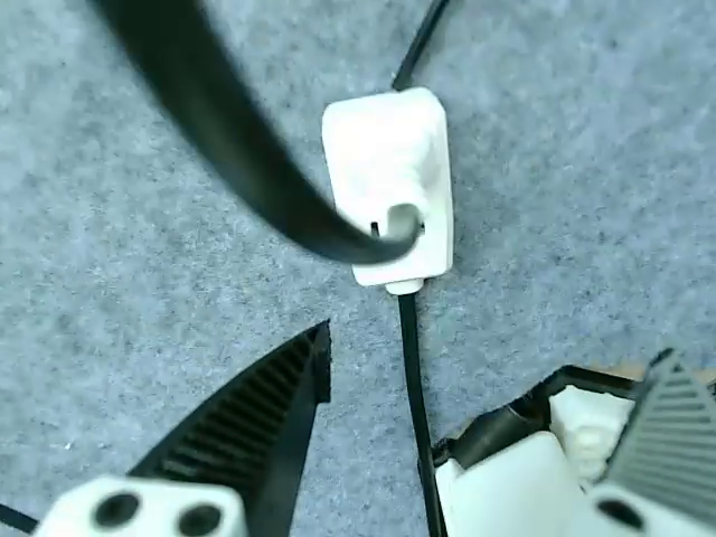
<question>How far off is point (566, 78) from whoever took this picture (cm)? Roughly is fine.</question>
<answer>13 centimetres</answer>
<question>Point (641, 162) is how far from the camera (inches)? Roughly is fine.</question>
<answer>6 inches</answer>
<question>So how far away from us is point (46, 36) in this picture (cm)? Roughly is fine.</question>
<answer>13 centimetres</answer>
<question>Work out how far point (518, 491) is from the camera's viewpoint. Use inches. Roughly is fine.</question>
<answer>6 inches</answer>
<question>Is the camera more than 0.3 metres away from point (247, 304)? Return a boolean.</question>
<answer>false</answer>
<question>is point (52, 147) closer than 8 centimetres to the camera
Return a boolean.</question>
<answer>false</answer>
